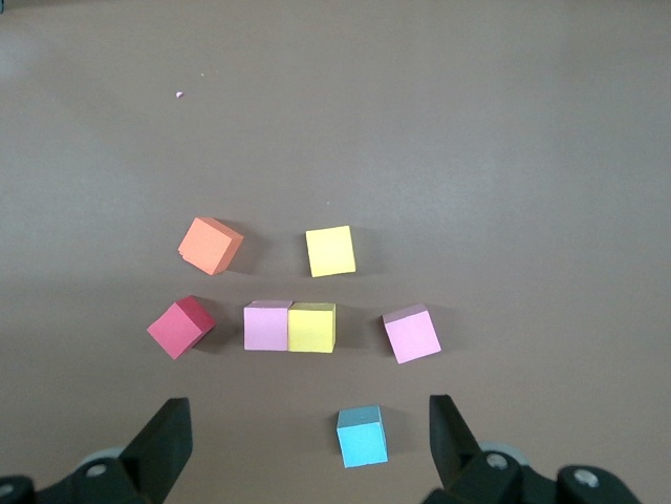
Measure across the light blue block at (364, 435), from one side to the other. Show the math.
Physical span ~ 6.3 cm
Edges: (339, 440), (384, 432)
Span in pixels = sqrt((384 - 339)**2 + (440 - 432)**2) = 46 px
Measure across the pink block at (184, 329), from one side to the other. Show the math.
Physical span ~ 6.0 cm
Edges: (167, 311), (196, 342)
Span in pixels = sqrt((196 - 167)**2 + (342 - 311)**2) = 42 px
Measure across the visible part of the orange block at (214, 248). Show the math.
Physical span ~ 7.2 cm
Edges: (187, 232), (232, 258)
Span in pixels = sqrt((232 - 187)**2 + (258 - 232)**2) = 52 px
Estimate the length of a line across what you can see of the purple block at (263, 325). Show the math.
Physical span ~ 5.9 cm
Edges: (244, 325), (287, 325)
Span in pixels = 287 - 244 = 43 px
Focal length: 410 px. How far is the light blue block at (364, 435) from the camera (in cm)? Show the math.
Depth = focal length * physical span / span in pixels = 410 * 6.3 / 46 = 56.2 cm
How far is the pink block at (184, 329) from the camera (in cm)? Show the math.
Depth = focal length * physical span / span in pixels = 410 * 6.0 / 42 = 58.6 cm
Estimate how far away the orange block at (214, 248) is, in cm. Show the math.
Depth = focal length * physical span / span in pixels = 410 * 7.2 / 52 = 56.8 cm
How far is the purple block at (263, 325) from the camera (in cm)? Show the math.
Depth = focal length * physical span / span in pixels = 410 * 5.9 / 43 = 56.3 cm
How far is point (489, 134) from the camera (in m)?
0.579
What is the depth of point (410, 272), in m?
0.599
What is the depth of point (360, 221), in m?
0.601
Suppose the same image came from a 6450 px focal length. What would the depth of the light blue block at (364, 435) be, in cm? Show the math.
Depth = focal length * physical span / span in pixels = 6450 * 6.3 / 46 = 883.4 cm
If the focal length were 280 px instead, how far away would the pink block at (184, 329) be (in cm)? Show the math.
Depth = focal length * physical span / span in pixels = 280 * 6.0 / 42 = 40.0 cm
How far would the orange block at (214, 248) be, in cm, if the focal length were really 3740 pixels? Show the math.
Depth = focal length * physical span / span in pixels = 3740 * 7.2 / 52 = 517.8 cm
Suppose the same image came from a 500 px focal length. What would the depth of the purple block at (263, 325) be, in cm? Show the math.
Depth = focal length * physical span / span in pixels = 500 * 5.9 / 43 = 68.6 cm
